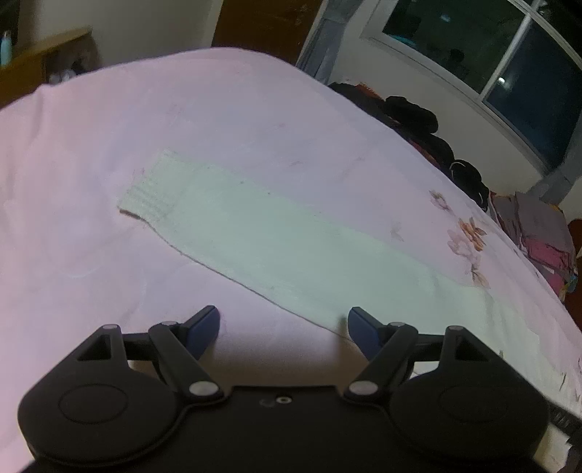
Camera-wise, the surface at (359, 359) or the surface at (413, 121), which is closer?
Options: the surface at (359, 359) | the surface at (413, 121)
the surface at (359, 359)
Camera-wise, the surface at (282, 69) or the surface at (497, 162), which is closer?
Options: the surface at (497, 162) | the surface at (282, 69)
the surface at (282, 69)
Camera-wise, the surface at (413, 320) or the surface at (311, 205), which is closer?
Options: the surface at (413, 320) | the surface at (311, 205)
the surface at (413, 320)
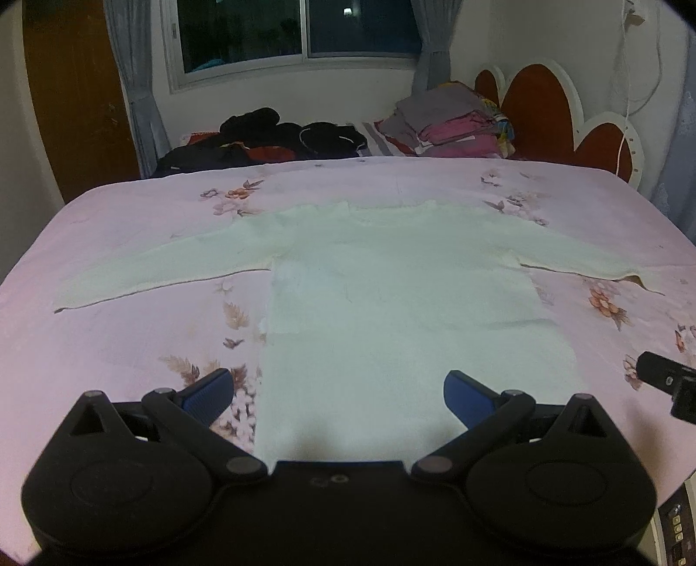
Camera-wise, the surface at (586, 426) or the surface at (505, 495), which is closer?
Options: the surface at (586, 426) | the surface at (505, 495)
the surface at (505, 495)
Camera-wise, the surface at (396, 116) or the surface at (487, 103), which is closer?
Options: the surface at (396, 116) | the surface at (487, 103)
the surface at (487, 103)
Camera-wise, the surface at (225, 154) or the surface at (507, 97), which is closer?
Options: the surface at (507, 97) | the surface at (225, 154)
the surface at (225, 154)
